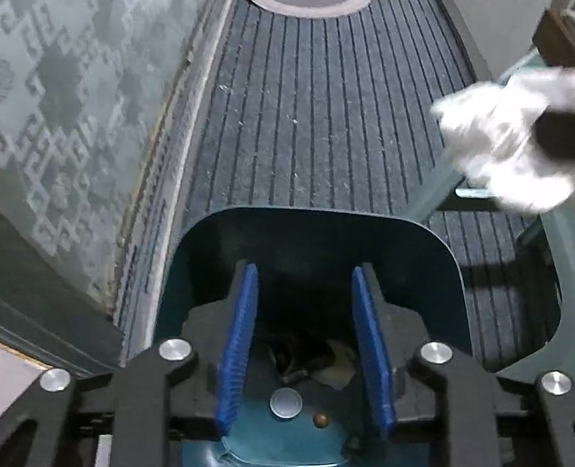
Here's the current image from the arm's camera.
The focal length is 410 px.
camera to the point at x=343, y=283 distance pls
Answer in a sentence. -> From the lens, the point at x=343, y=283 is about 16.5 inches away.
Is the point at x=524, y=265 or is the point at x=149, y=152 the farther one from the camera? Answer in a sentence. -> Of the point at x=524, y=265 and the point at x=149, y=152, the one sitting further away is the point at x=524, y=265.
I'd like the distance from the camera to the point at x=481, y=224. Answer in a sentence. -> Relative to the camera, the point at x=481, y=224 sits at a depth of 26.1 inches.
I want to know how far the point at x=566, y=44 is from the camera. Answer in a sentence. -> The point at x=566, y=44 is at a depth of 7.4 inches.
